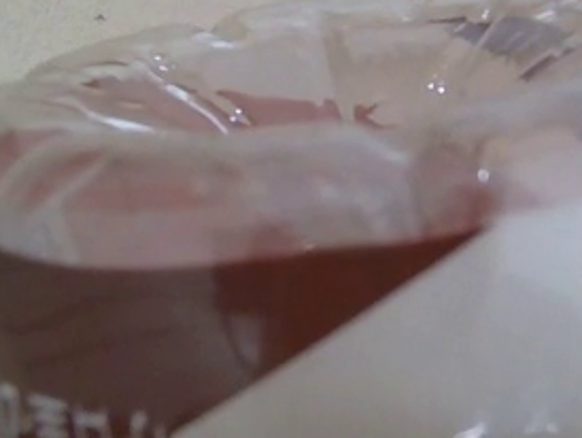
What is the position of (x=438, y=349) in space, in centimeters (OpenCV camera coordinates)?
(0.9, 0.8, 5.1)

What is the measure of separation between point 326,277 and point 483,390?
12 mm

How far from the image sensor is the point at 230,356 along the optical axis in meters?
0.05

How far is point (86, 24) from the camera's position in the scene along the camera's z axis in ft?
0.99

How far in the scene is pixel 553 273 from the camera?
5.1 centimetres

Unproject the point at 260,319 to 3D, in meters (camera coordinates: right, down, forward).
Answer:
(-0.002, 0.006, 0.050)

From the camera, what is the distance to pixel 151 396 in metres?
0.05

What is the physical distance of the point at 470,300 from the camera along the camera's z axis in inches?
1.99

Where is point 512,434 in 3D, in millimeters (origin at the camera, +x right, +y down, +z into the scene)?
(14, 13, 51)

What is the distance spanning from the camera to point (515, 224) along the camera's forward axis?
0.169 feet

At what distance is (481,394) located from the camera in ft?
0.17

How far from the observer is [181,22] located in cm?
31.7

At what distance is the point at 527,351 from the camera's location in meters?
0.05
